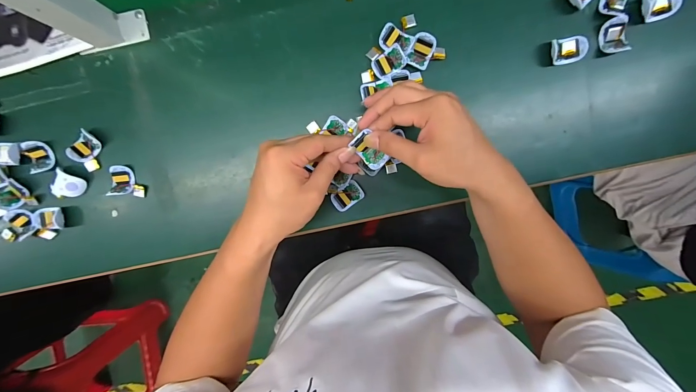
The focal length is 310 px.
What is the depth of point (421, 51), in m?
0.391
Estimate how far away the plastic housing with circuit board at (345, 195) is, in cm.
42.3
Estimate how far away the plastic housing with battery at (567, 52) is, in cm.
39.7
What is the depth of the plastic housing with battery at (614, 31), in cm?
39.3
